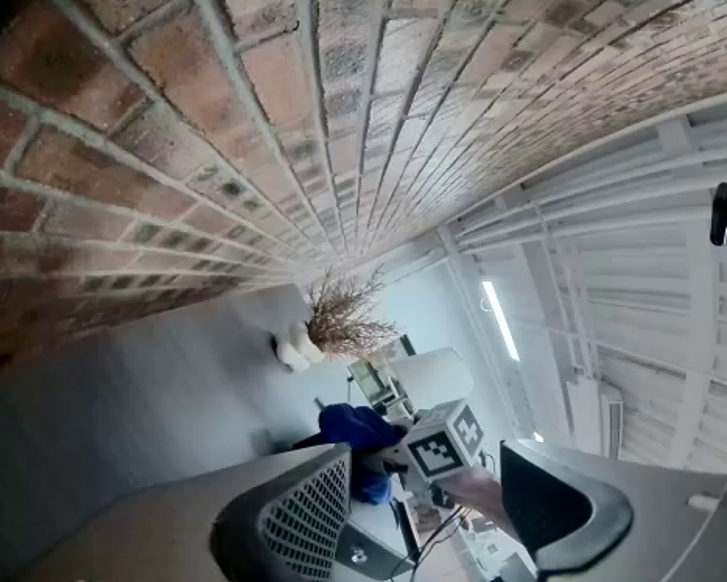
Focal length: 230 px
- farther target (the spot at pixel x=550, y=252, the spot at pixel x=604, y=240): the spot at pixel x=550, y=252
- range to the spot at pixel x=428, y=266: 3.59 m
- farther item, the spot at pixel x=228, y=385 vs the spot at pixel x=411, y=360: the spot at pixel x=411, y=360
